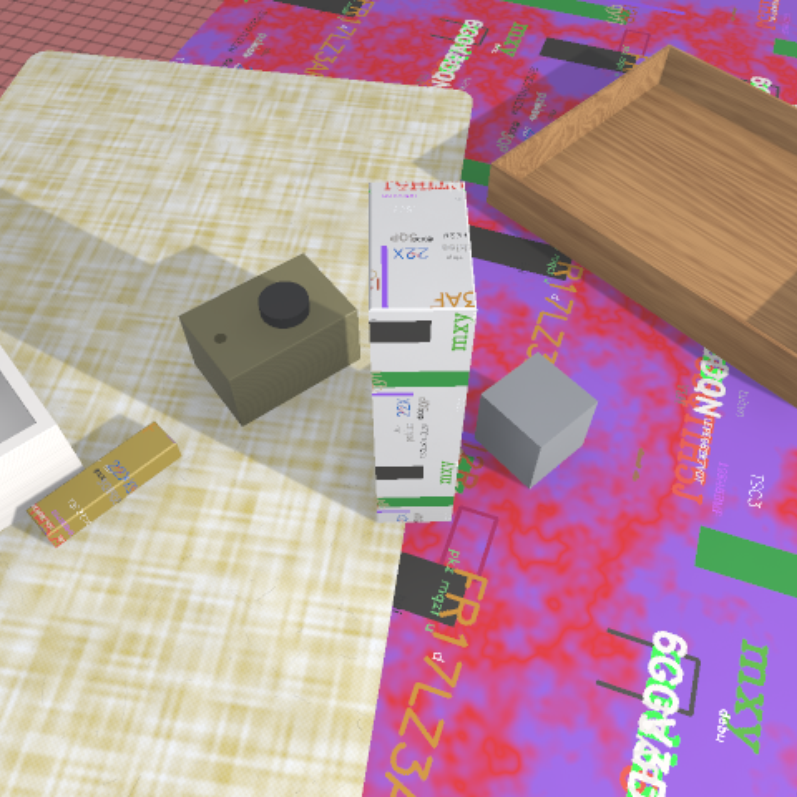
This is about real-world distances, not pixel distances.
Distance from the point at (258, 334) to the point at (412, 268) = 158 millimetres
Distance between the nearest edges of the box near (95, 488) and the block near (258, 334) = 35 millimetres
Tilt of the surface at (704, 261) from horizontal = 0 deg
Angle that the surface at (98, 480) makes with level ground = 0 deg
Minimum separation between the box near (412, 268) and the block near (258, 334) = 37 millimetres
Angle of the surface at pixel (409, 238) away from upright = 90 deg
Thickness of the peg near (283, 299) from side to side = 27 millimetres
